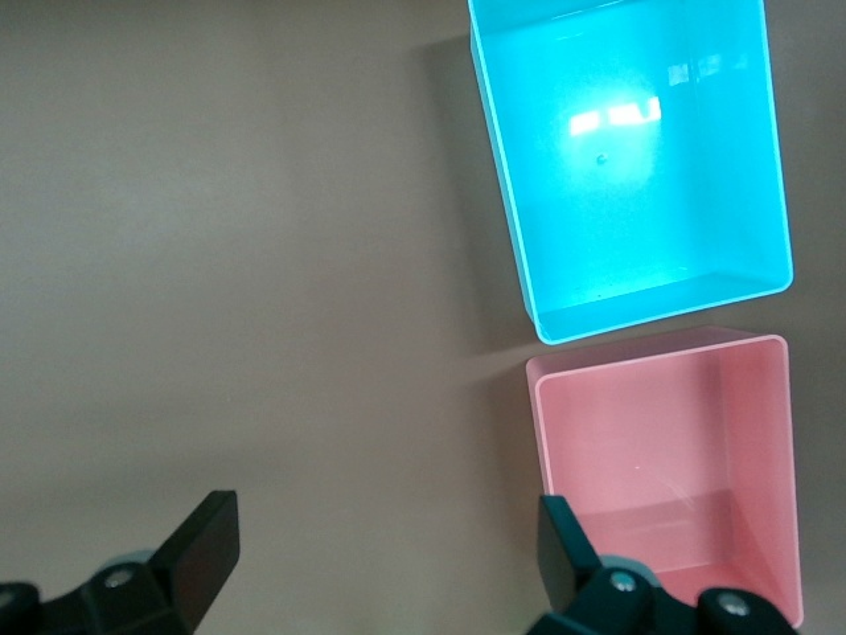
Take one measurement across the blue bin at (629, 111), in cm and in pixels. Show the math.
Real size ≈ 24.4 cm
Edge pixels: (499, 173), (777, 142)
Apparent size = √((777 − 499)² + (173 − 142)²) = 280 px
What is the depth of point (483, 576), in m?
0.625
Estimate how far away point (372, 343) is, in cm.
57.6
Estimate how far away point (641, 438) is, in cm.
59.6
